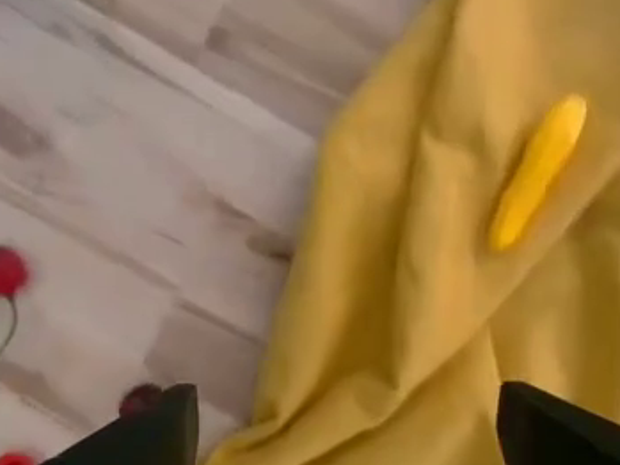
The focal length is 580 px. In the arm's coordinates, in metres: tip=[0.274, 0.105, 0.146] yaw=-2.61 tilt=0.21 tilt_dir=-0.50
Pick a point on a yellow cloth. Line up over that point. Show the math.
Yellow cloth: at (610, 325)
Spot straight below the gripper: (358, 293)
Offset right in the picture ≈ 0.111 m
Offset up in the picture ≈ -0.014 m
Picture right, in the arm's axes = (cos(yaw), sin(yaw)) = (cos(-2.61), sin(-2.61)) = (-0.862, -0.507)
Picture up, in the arm's axes = (-sin(yaw), cos(yaw)) = (0.507, -0.862)
Move = offset right × picture right + offset up × picture up = 0.111 × (-0.862, -0.507) + (-0.014) × (0.507, -0.862) = (-0.103, -0.044) m
Target = tip + move = (0.274, 0.105) + (-0.103, -0.044) = (0.171, 0.061) m
Distance to move = √((-0.103)² + (-0.044)²) = 0.112 m
Lined up before moving (within 0.02 m)? 0.112 ≥ 0.02, so no
